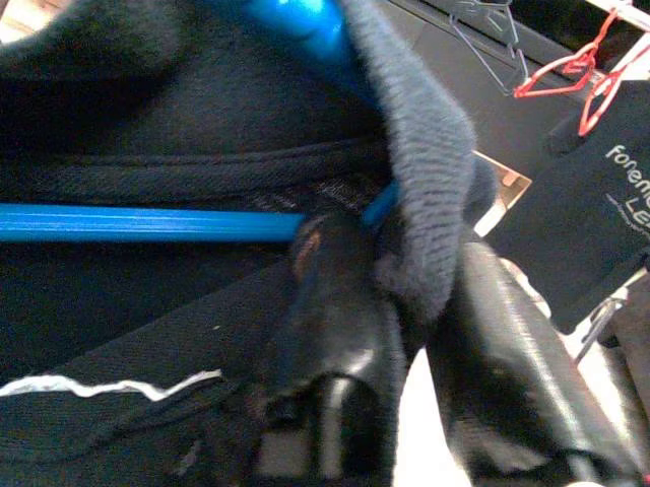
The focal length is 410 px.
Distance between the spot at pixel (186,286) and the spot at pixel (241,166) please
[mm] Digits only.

34

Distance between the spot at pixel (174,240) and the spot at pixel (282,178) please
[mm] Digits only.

30

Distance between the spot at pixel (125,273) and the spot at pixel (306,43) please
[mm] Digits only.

77

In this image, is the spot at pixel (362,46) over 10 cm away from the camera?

no

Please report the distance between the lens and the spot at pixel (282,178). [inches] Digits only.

3.9

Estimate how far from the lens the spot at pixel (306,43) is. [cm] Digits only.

6.1

